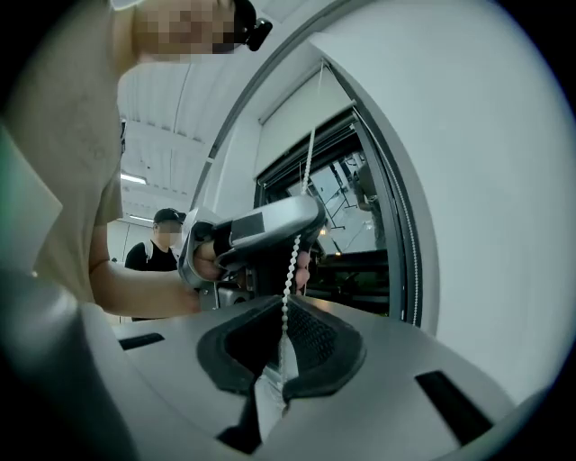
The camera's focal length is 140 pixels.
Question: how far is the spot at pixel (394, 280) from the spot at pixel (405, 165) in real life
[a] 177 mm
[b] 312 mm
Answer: [b] 312 mm

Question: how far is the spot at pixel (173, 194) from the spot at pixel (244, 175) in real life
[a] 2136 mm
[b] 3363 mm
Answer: [b] 3363 mm

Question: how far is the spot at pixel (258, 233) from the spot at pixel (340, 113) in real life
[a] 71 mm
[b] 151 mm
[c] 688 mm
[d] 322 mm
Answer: [c] 688 mm

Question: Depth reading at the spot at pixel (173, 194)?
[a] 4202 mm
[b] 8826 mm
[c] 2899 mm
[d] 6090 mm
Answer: [c] 2899 mm

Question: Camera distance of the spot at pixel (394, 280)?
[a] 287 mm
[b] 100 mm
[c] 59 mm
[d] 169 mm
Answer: [a] 287 mm

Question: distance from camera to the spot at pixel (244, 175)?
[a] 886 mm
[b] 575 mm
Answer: [a] 886 mm

